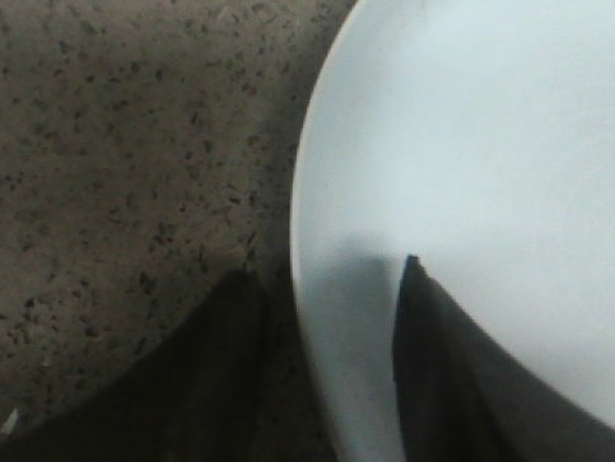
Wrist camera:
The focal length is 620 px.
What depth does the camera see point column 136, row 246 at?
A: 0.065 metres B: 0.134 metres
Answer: B
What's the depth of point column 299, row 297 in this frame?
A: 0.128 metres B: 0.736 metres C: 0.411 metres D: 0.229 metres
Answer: A
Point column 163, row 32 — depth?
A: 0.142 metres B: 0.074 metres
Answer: A
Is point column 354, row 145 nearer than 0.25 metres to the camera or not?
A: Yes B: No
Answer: A
